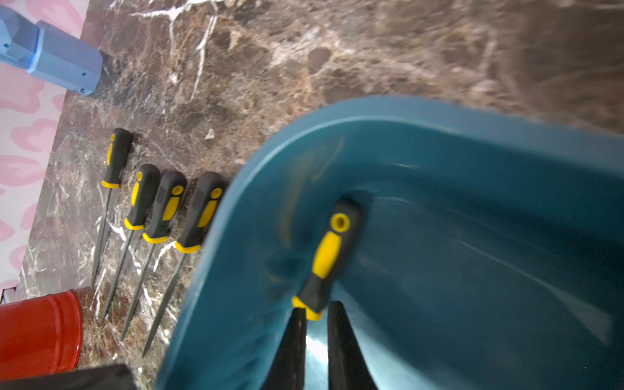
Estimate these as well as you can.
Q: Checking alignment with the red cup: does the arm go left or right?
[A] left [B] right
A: A
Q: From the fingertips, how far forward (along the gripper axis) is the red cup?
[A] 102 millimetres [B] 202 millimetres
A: A
